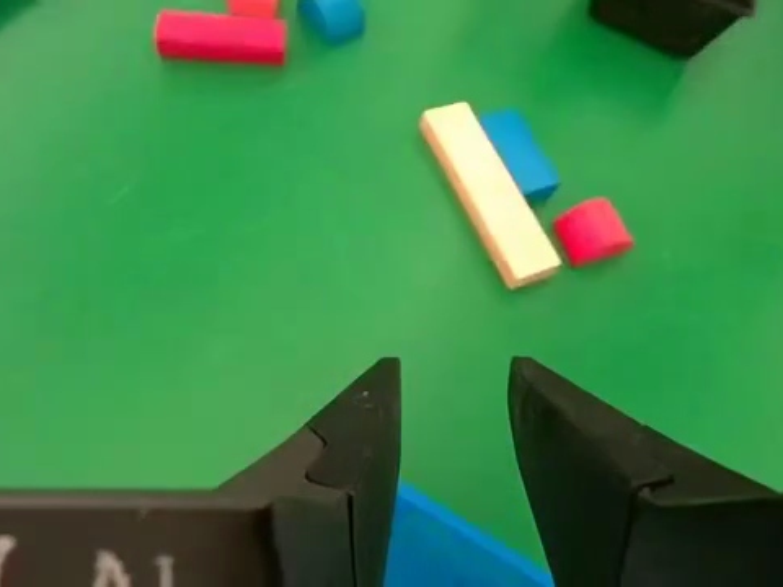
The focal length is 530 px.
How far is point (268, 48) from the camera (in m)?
0.321
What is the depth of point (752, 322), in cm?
30.6
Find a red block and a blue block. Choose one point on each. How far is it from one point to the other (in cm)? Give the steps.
Red block: at (196, 35), depth ≈ 31.5 cm
Blue block: at (526, 162), depth ≈ 31.3 cm
Difference across the image ≈ 21.1 cm
Depth difference = 31.5 − 31.3 = 0.2 cm
Straight-line distance = √(difference across the image² + depth difference²) = √(21.1² + 0.2²) = 21.1 cm
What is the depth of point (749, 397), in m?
0.284
